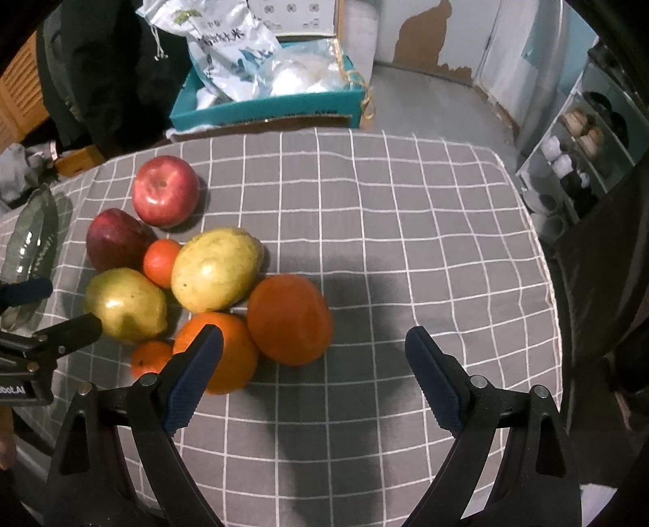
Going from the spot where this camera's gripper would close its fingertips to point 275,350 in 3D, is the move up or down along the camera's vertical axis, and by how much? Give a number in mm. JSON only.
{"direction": "down", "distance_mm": 20}

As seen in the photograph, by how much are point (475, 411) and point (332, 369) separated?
0.471 feet

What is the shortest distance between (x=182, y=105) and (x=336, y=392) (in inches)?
20.74

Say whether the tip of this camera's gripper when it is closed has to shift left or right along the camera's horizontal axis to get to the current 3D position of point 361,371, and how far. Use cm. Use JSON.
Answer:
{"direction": "right", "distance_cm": 3.7}

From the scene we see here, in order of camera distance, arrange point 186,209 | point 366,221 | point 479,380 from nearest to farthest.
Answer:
1. point 479,380
2. point 186,209
3. point 366,221

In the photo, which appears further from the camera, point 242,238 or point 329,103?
point 329,103

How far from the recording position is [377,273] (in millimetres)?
221

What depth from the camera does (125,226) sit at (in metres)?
0.177

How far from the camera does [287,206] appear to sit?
245 mm

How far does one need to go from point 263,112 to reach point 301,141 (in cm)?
18.2

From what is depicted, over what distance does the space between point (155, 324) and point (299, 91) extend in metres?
0.420

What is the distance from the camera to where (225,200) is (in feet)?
0.813

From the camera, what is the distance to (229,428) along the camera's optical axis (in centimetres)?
15.9

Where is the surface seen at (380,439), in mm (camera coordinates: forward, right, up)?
(157, 53, -140)

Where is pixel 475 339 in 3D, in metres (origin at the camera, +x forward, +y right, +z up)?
(0.185, 0.146, -0.070)

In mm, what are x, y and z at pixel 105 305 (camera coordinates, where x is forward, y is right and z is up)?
(137, -155, -32)

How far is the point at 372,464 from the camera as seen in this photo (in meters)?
0.144

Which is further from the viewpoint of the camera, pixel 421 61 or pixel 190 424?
pixel 421 61

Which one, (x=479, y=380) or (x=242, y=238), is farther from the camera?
(x=242, y=238)

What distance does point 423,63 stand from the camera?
105.4 cm

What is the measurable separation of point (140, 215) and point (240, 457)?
0.226 m

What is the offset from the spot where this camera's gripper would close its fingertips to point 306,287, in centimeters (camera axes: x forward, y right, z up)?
(3.6, -0.6, 2.0)

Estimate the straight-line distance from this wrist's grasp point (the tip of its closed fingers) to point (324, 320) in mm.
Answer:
32

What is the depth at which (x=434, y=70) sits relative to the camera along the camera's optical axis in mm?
1081

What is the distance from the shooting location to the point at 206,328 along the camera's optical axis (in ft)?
0.330

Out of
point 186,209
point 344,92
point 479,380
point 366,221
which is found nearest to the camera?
point 479,380

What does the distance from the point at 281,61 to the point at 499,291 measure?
1.577 feet
